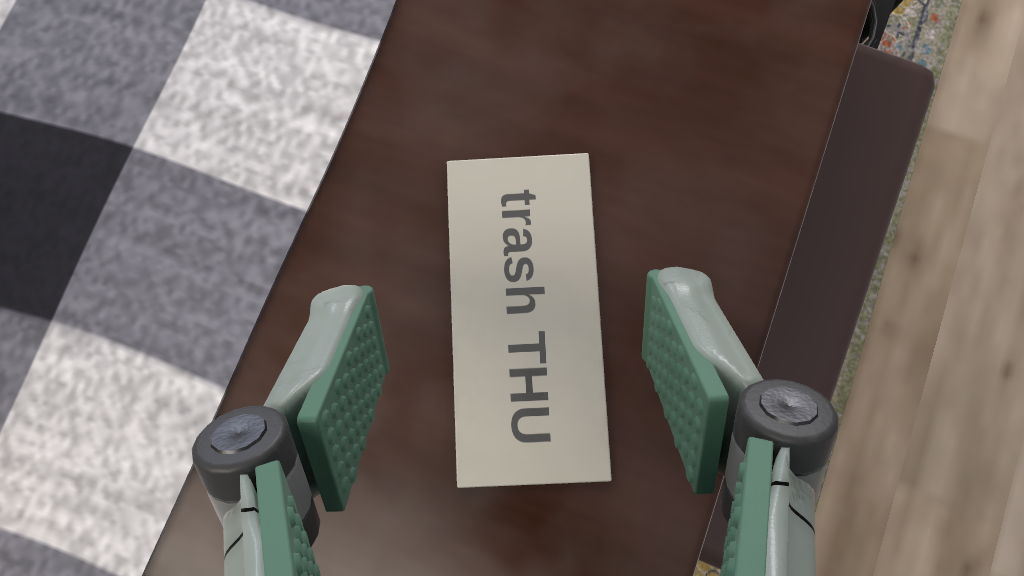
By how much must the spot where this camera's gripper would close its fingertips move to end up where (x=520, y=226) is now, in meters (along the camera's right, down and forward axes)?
(0.002, -0.032, 0.053)

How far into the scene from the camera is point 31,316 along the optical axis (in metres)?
0.191

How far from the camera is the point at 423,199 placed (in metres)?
0.193

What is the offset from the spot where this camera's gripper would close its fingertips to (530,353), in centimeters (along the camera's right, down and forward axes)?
(0.5, 0.6, 4.7)

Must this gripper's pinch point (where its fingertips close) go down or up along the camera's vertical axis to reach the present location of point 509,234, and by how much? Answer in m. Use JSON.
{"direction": "up", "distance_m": 0.030}

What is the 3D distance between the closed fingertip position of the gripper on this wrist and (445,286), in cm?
5.9

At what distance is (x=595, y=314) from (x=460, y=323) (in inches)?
1.61

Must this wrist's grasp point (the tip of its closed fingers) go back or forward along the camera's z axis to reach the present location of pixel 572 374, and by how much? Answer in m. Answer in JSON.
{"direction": "forward", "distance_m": 0.046}

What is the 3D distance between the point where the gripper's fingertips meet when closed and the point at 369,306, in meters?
0.033

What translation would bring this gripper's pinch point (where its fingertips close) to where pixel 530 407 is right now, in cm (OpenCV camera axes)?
(0.5, 2.2, 4.5)

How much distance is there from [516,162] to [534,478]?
96 mm

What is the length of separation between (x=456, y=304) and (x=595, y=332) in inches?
1.69

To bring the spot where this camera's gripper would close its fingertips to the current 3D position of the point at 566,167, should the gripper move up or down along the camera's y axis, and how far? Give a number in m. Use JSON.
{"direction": "up", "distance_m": 0.051}

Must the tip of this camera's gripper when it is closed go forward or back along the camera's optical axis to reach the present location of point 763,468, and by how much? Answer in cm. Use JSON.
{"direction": "back", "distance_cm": 4.8}

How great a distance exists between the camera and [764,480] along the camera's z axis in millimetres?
86

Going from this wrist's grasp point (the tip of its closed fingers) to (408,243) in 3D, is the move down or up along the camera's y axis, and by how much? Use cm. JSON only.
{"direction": "up", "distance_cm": 2.7}

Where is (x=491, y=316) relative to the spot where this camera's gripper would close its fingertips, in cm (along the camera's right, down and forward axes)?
(-0.6, -0.5, 4.9)

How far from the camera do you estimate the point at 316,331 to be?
124mm

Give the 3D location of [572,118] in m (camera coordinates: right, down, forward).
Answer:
(0.019, -0.055, 0.196)

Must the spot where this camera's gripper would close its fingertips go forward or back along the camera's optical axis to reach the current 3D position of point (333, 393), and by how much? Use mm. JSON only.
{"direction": "back", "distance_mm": 25}
